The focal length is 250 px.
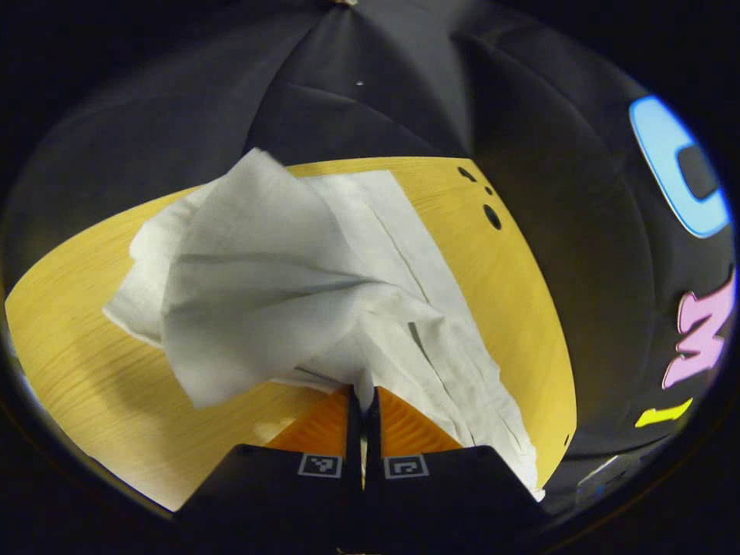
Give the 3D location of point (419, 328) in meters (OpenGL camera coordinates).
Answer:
(0.037, -0.043, -0.175)

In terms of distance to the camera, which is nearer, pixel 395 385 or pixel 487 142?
pixel 395 385

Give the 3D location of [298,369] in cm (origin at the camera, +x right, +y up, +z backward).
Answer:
(-4.1, -6.0, -12.9)

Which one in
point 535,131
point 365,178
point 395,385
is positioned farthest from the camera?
point 535,131

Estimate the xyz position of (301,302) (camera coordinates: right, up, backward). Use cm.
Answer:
(-4.0, -1.6, -13.7)

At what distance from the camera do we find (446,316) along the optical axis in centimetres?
19.0

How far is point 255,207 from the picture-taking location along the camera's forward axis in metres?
0.139

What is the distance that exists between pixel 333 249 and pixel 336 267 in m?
0.014

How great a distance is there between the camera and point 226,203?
129mm

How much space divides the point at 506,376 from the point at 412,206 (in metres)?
0.236

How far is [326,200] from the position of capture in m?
0.180

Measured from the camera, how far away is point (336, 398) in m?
0.110

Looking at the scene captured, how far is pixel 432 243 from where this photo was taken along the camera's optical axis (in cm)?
23.0

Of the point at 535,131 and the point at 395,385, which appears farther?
the point at 535,131

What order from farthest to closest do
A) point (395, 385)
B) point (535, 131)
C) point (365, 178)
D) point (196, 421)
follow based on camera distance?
point (535, 131) → point (365, 178) → point (395, 385) → point (196, 421)

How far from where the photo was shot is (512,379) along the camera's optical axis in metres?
0.235

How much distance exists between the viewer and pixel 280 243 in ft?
0.477

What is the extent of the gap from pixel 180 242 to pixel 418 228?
19.5cm

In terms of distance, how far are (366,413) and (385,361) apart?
0.163 ft

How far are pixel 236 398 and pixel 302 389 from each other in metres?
0.040

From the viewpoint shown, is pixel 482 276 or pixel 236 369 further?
pixel 482 276

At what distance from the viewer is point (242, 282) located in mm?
126

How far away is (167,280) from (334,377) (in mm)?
115
